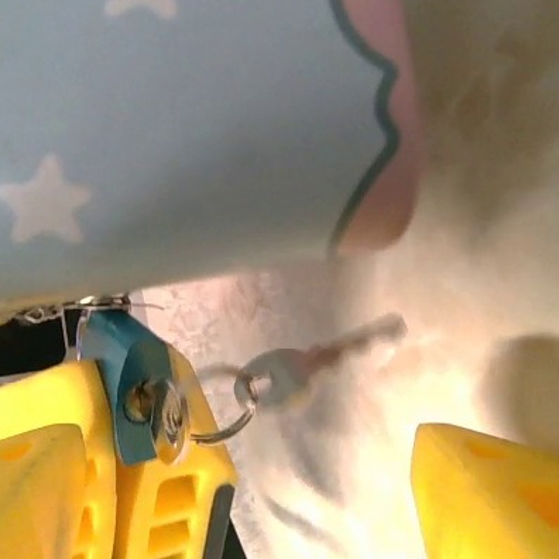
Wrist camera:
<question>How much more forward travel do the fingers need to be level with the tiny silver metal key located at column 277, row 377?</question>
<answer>104 mm</answer>
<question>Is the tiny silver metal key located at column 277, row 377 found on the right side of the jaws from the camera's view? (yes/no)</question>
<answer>Yes</answer>
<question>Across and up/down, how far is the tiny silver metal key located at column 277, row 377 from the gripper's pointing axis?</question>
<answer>12 mm to the right / 70 mm down</answer>
